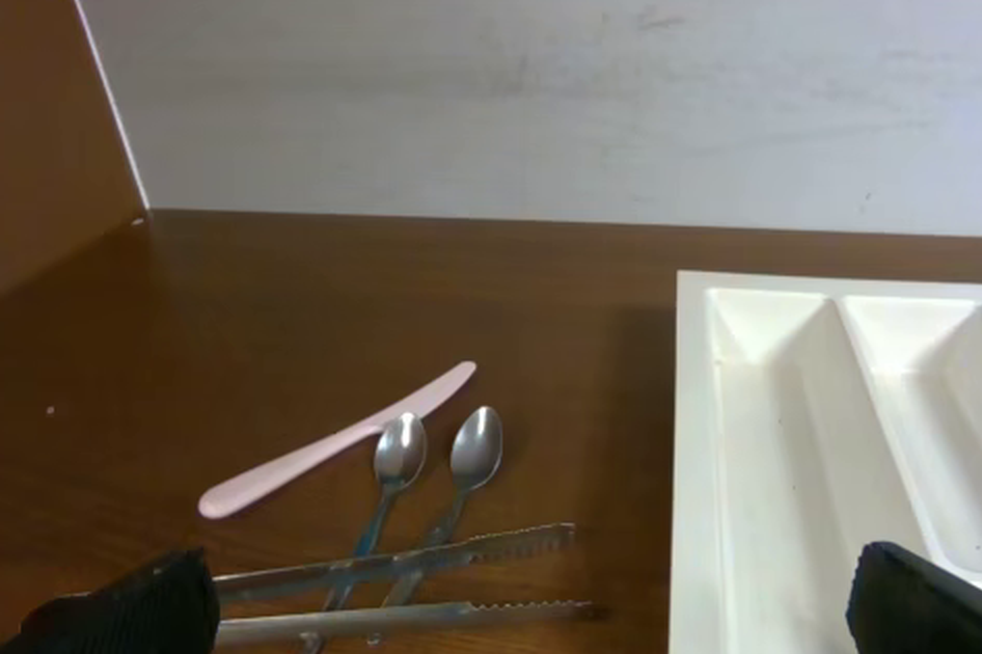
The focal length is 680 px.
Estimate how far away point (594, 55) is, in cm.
54.2
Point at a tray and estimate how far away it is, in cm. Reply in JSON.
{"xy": [958, 422], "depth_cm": 37.5}
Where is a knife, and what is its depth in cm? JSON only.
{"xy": [233, 495], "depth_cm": 34.5}
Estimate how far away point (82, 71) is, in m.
0.62
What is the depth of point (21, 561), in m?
0.32
